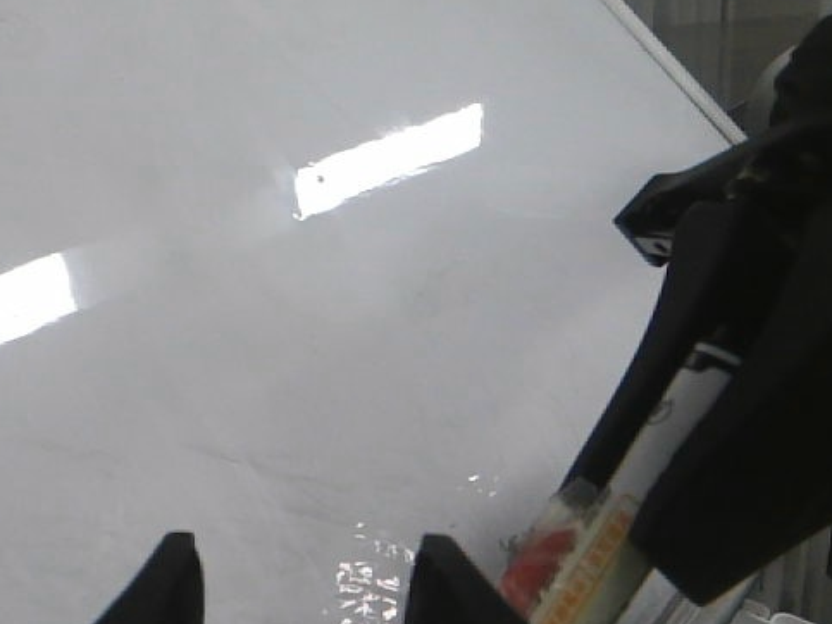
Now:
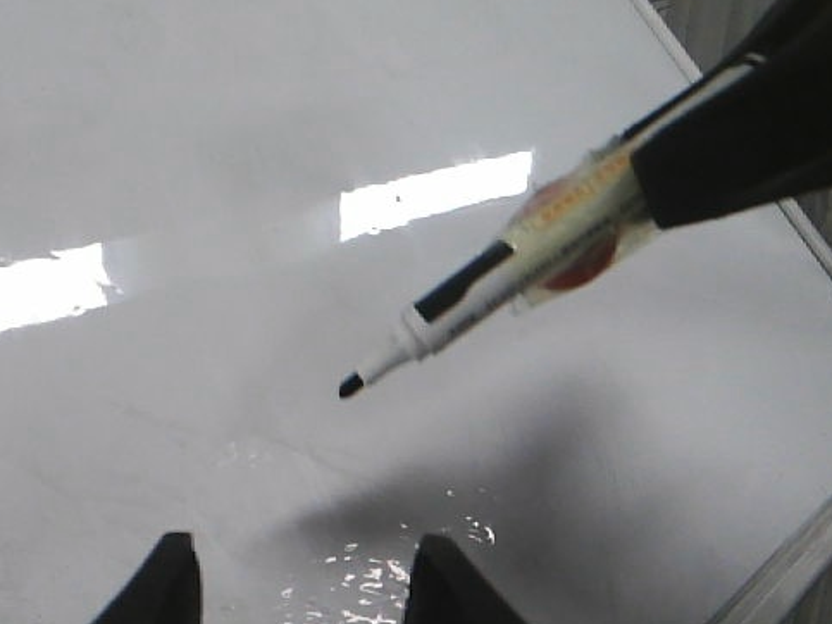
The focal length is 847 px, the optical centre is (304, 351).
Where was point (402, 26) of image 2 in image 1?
out of view
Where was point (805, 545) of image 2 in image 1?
hidden
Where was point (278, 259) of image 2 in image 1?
[197, 261]
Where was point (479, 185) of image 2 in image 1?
[407, 155]
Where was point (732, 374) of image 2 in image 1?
hidden
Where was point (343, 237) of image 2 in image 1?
[268, 228]
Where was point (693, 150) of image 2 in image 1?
moved
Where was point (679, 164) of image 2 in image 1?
moved
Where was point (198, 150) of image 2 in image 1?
[100, 157]
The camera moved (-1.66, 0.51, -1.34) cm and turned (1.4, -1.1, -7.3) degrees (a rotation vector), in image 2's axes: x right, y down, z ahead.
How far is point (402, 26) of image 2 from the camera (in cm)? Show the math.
Same point in image 1: out of view, so can't triangulate
Depth ≈ 40.9 cm
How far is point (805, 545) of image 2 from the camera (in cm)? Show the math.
Same point in image 1: hidden, so can't triangulate
Depth ≈ 38.2 cm
